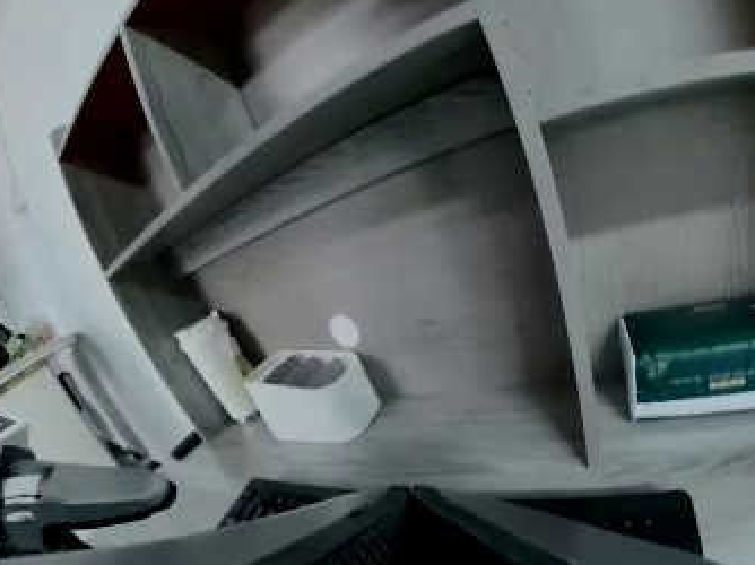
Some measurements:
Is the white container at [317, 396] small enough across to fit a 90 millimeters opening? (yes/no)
no
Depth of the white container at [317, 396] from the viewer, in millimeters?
~410 millimeters
